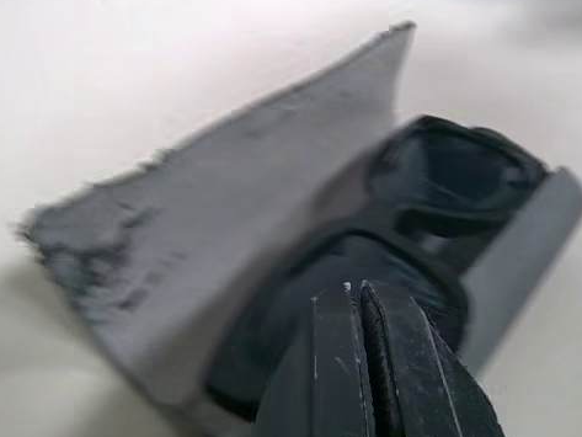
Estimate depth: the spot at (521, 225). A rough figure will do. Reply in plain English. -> Around 16cm.
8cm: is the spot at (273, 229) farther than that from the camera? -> yes
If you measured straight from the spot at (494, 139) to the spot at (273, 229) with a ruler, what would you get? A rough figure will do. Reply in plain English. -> Around 8cm.
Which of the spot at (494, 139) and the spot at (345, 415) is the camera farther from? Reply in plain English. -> The more distant is the spot at (494, 139).
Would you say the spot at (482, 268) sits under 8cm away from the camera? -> no
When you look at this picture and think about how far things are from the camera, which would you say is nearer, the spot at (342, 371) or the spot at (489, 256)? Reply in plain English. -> Should be the spot at (342, 371).
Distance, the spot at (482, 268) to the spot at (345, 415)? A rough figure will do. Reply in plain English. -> That's roughly 10cm.
